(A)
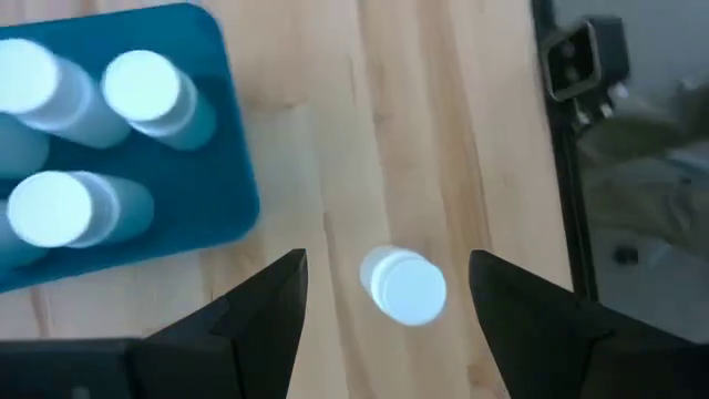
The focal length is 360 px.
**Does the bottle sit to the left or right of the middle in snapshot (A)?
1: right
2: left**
2

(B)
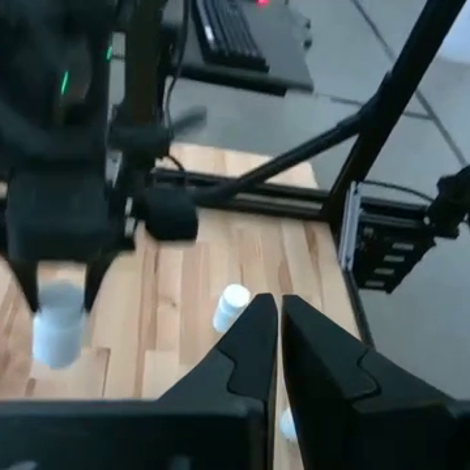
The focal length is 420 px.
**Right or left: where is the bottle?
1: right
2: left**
2

